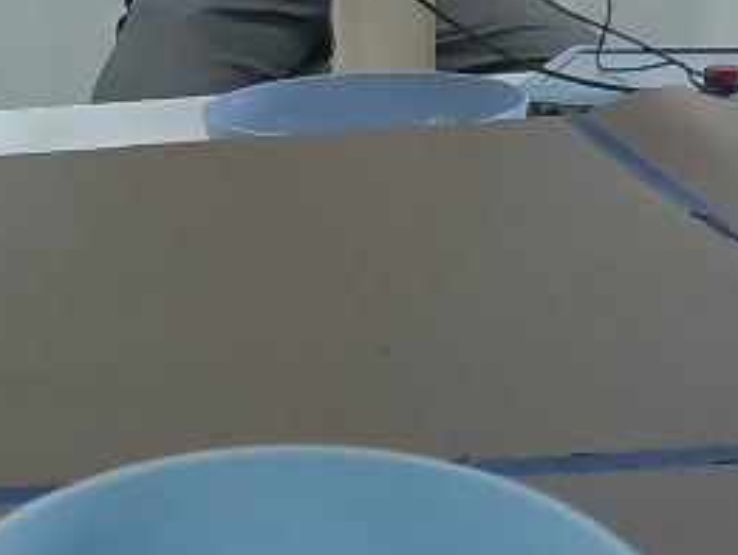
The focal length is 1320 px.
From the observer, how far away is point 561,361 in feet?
1.352

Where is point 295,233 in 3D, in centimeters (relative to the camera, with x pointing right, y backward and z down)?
(-3.0, -54.7, -1.8)

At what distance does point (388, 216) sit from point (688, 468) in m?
0.243

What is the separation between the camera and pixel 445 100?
88.4cm

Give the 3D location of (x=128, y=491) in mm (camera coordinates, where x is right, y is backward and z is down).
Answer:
(-28, -151, 25)

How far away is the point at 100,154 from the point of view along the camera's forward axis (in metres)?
0.688

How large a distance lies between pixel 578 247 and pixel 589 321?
0.076 metres

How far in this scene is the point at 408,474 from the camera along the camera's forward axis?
0.154 m

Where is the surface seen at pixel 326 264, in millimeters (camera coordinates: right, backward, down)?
(-16, -506, -5)

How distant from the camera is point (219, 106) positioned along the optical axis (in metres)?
0.835

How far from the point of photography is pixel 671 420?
0.372 metres

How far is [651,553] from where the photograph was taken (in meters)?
0.306

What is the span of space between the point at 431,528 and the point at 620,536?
16.9 centimetres

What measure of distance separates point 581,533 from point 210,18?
1424mm

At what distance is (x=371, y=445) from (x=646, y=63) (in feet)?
3.123

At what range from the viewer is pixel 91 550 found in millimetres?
149

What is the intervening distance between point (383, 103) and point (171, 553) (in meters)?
0.757

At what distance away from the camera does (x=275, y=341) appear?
0.431 m
